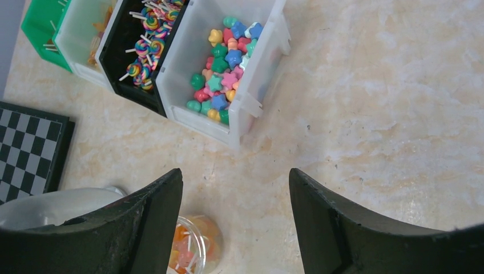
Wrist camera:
<question>Which side of the fingers is the jar at <196, 255> on, and how far over? I need it in cm. Roughly is fine. Use a full sentence.</question>
<answer>The off-center distance of the jar at <196, 255> from the gripper centerline is 5 centimeters to the left.</answer>
<question>what sideways move puts the gripper in line with the white bin at <207, 11>? I need it in cm. Roughly is fine. Use a full sentence.</question>
<answer>To be in line with the white bin at <207, 11>, the fingertips should slide 4 centimeters to the left.</answer>
<question>would 16 centimeters of forward travel leave the gripper short of the white bin at <207, 11>
True or false?</question>
<answer>true</answer>
<question>What's the distance from my viewpoint to the jar at <196, 255>? I need it in cm. Roughly is fine. Use a full sentence.</question>
<answer>The distance between the lens and the jar at <196, 255> is 29 centimeters.</answer>
